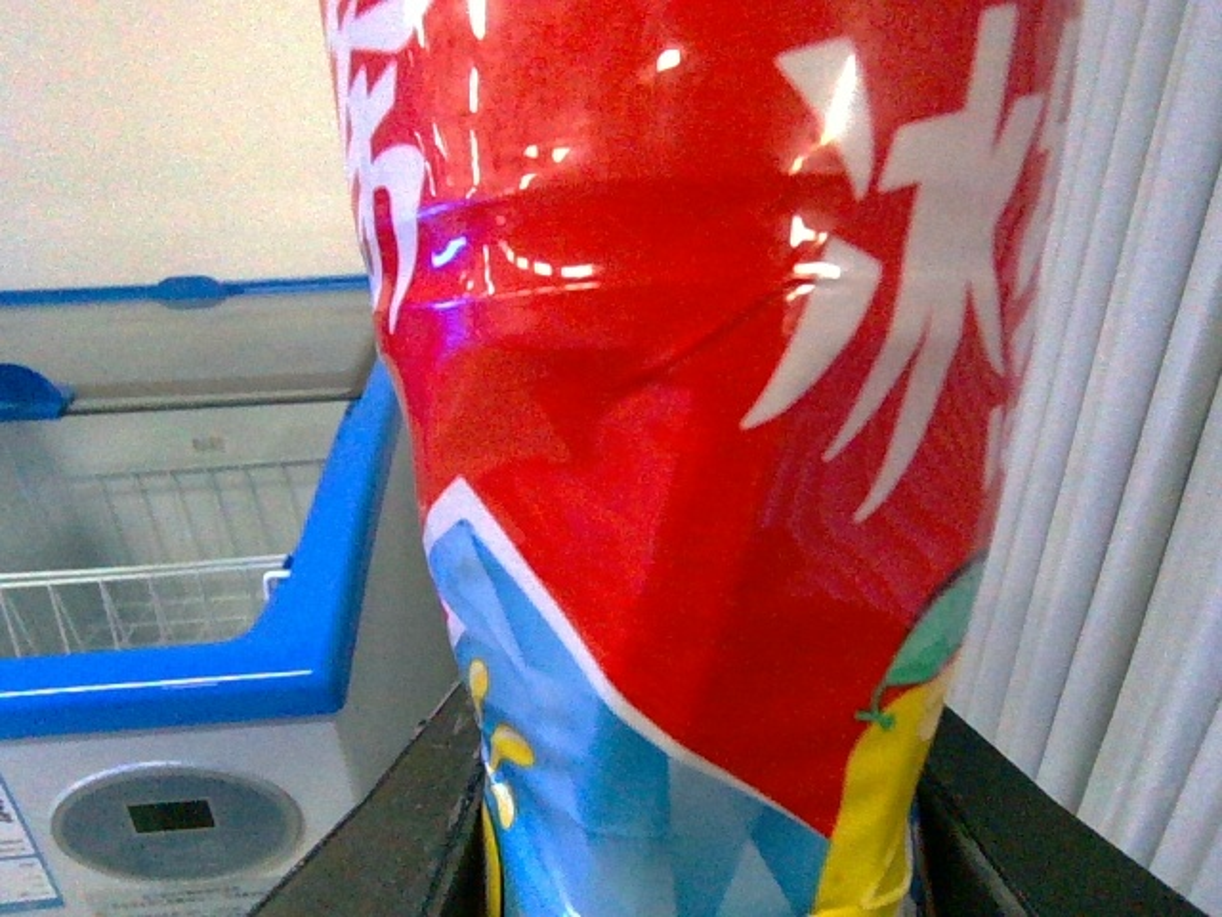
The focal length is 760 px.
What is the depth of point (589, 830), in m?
0.061
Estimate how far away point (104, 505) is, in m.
0.949
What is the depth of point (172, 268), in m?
0.903
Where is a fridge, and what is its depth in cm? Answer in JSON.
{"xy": [189, 650], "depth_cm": 36.2}
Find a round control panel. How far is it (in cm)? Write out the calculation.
Position in the image: (172, 816)
Endpoints: (52, 822), (300, 822)
Apparent size = 300 − 52 = 248 px
Actual size ≈ 11.8 cm
Depth = focal length × actual size ÷ apparent size = 760 × 11.8 ÷ 248 = 36.2 cm
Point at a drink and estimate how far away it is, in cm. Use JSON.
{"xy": [709, 421], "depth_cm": 5.5}
